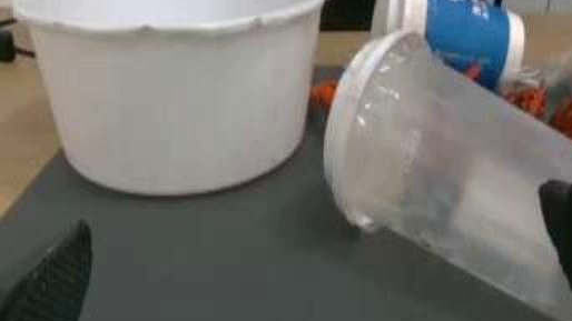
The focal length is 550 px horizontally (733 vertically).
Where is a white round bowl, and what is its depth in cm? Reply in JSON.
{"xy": [179, 68], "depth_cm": 31.4}
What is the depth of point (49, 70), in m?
0.343
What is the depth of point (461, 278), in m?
0.290
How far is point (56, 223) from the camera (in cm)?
33.6
